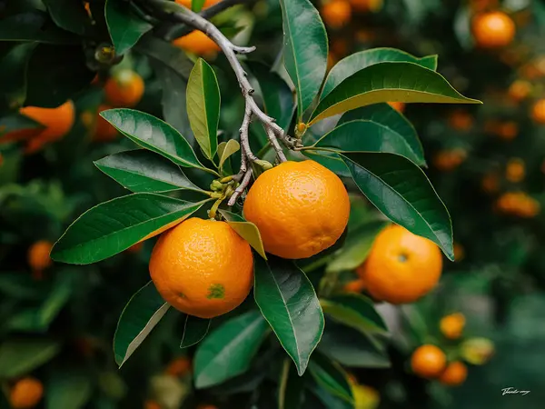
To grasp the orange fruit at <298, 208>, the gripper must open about 0.06 metres.
